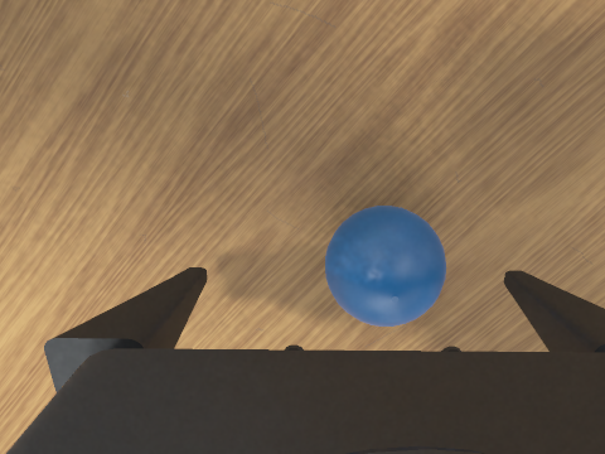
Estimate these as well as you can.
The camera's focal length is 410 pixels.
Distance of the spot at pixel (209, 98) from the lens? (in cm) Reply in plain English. It's 13.6 centimeters away.
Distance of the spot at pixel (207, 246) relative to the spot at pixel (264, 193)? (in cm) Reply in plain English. 3.1 centimeters
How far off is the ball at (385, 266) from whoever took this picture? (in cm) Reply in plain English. The camera is 11.7 centimeters from the ball at (385, 266).
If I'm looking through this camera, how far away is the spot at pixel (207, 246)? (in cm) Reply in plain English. Roughly 15.8 centimeters from the viewpoint.
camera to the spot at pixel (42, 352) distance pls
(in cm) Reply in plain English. It's 18.0 centimeters away.
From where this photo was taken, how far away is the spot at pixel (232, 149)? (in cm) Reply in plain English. I'd estimate 14.2 centimeters.
